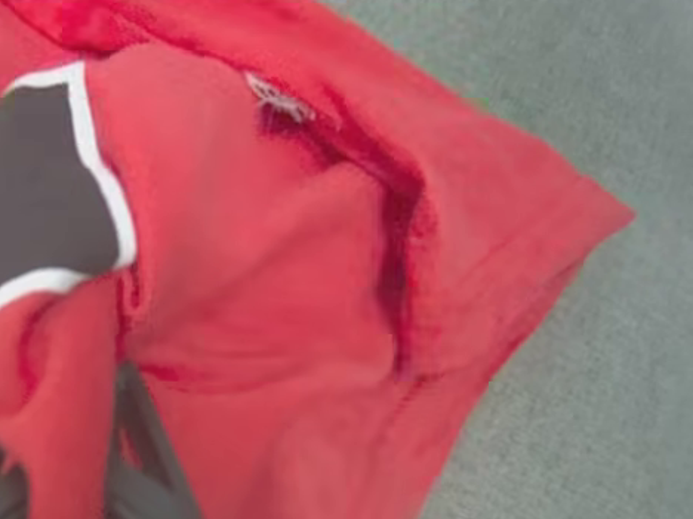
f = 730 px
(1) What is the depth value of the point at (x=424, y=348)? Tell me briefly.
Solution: The estimated depth of the point at (x=424, y=348) from the camera is 0.167 metres.
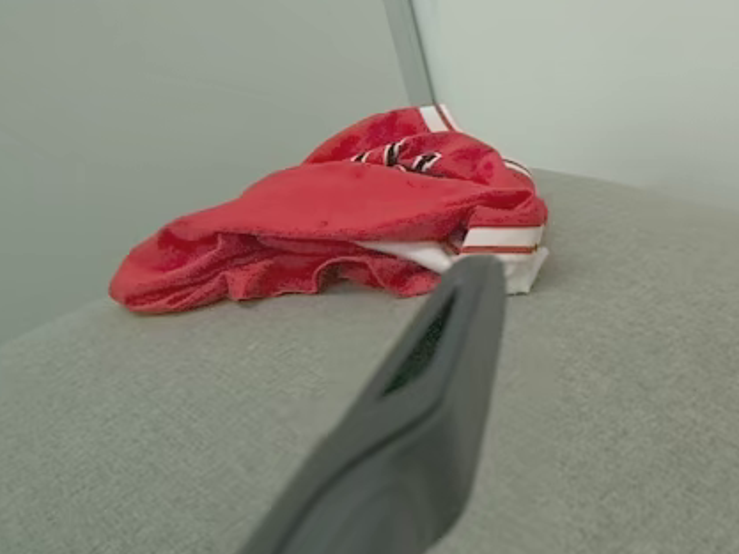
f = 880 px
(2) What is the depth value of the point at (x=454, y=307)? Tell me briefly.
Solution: The estimated depth of the point at (x=454, y=307) from the camera is 0.100 metres.
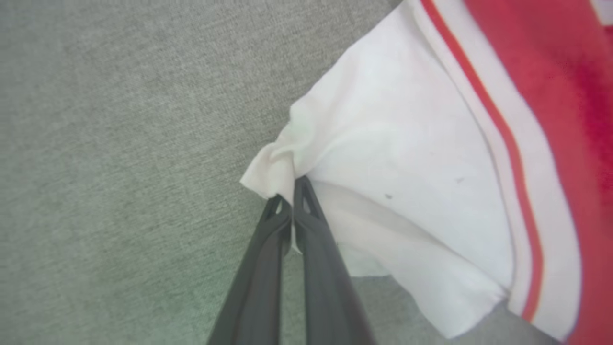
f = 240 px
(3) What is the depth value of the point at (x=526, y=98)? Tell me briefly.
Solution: The estimated depth of the point at (x=526, y=98) from the camera is 0.095 metres.
